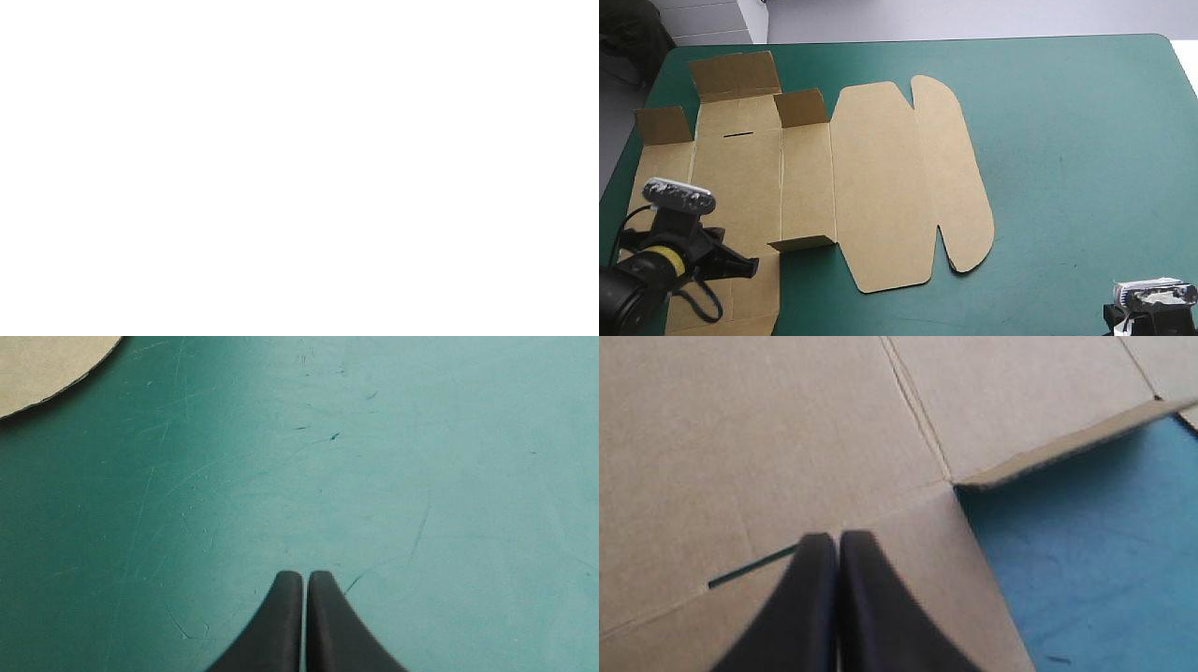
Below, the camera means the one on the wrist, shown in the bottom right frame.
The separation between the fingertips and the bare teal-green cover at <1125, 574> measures 7.9 inches.
